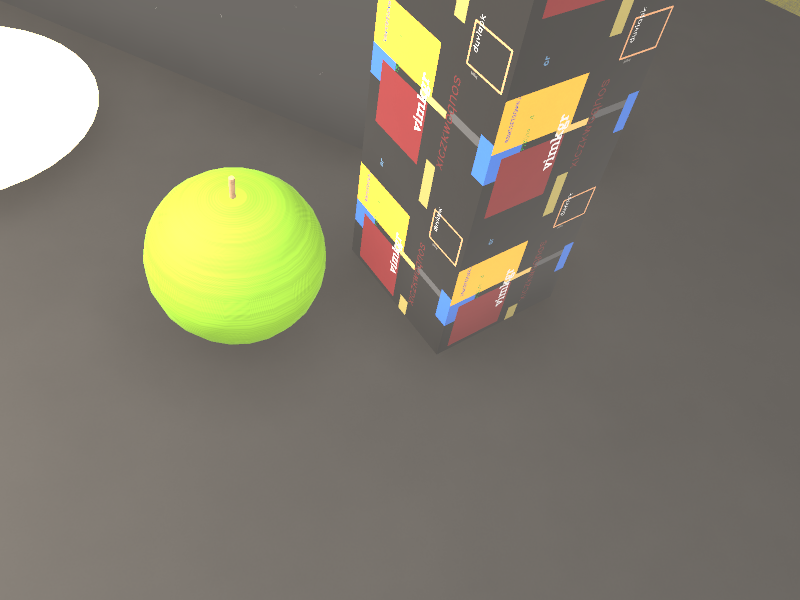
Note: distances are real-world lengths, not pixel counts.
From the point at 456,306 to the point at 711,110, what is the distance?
281 mm

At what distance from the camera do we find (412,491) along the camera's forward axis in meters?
0.316

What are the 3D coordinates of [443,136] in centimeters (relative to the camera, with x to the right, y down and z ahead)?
(1.6, -6.0, 28.5)

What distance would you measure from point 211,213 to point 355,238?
97 mm

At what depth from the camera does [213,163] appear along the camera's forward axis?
0.422m

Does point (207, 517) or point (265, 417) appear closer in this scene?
point (207, 517)

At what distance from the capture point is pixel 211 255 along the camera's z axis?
299mm

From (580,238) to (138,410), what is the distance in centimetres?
24.2

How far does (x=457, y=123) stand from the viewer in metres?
0.274

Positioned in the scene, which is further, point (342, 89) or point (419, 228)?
point (342, 89)

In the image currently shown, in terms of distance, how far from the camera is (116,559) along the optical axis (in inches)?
11.24

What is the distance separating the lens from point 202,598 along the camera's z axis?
281 mm

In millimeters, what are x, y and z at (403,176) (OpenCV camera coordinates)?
(1, -51, 321)

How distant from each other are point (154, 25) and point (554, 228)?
0.269 meters

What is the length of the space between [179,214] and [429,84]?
111mm

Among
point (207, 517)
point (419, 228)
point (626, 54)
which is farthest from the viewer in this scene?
point (419, 228)

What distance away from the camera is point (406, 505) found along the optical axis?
0.312 metres

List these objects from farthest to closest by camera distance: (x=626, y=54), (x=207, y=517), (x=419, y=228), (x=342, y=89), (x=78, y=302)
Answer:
(x=342, y=89) > (x=78, y=302) > (x=419, y=228) > (x=207, y=517) > (x=626, y=54)

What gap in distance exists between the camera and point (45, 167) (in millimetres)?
385

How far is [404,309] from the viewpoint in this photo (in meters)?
0.369

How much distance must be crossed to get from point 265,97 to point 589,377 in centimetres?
24.3

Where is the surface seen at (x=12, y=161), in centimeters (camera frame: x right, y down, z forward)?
(-19.6, -7.0, 39.1)

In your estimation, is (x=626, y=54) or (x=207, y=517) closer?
(x=626, y=54)
